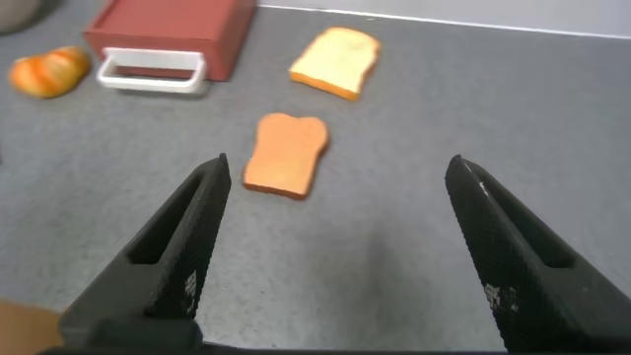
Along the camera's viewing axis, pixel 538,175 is 40 cm out.
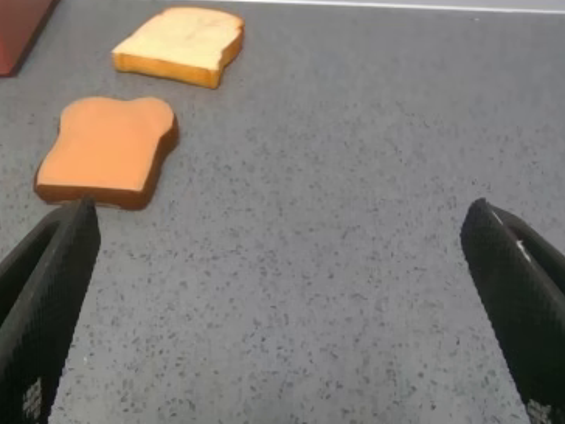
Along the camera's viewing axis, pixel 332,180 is 40 cm out.
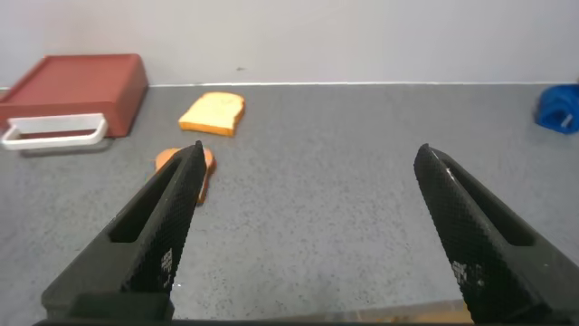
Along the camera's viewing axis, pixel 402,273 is 38 cm out.
